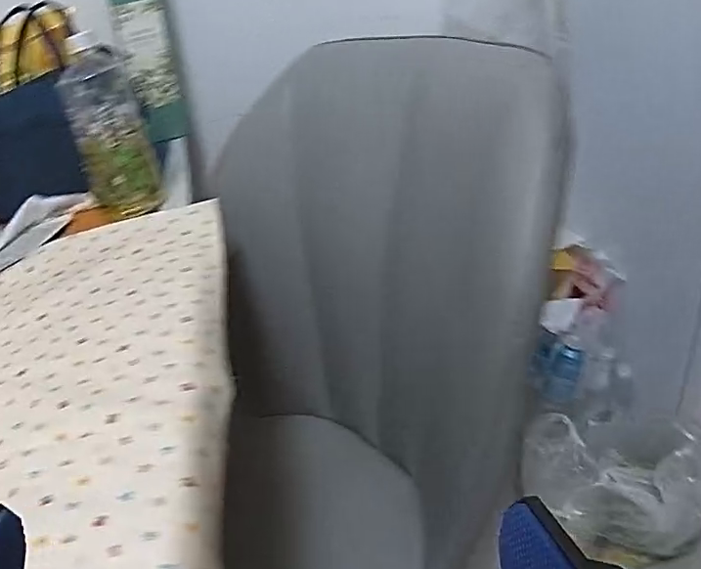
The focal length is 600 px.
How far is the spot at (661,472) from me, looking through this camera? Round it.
It's about 84 centimeters away.

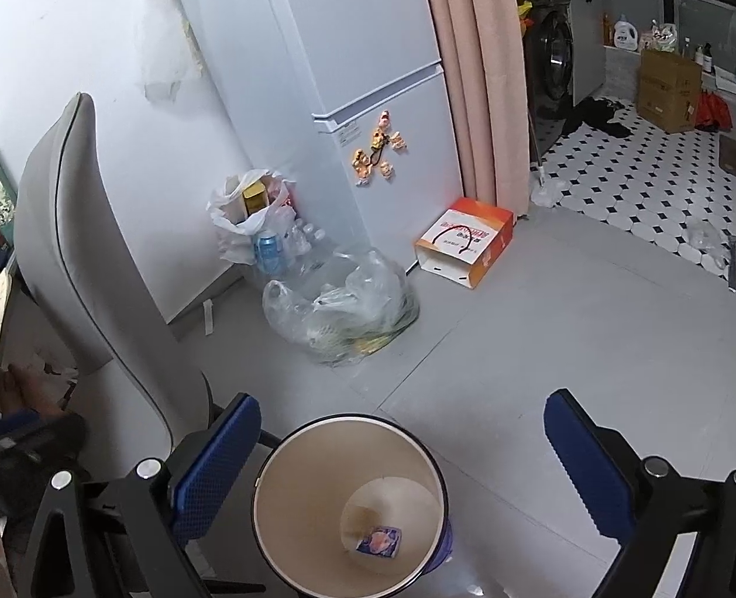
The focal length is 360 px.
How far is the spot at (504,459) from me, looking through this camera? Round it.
It's about 69 centimeters away.

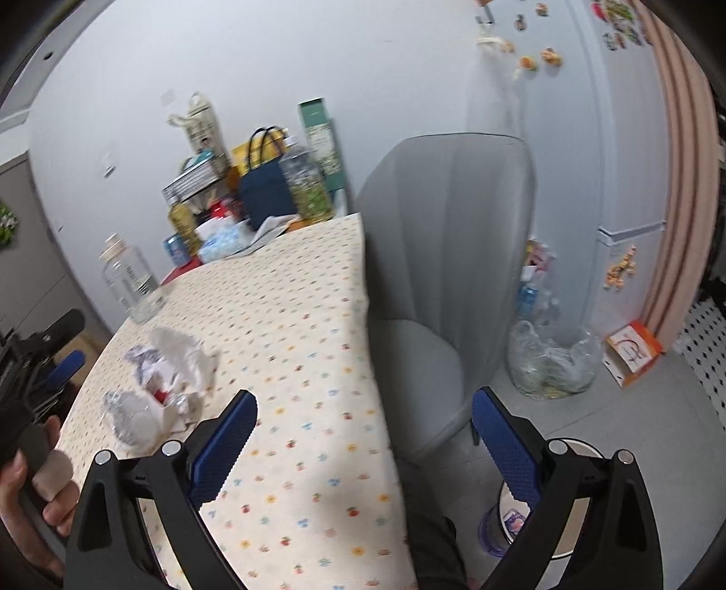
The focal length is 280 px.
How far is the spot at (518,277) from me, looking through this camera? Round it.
It's about 34 centimeters away.

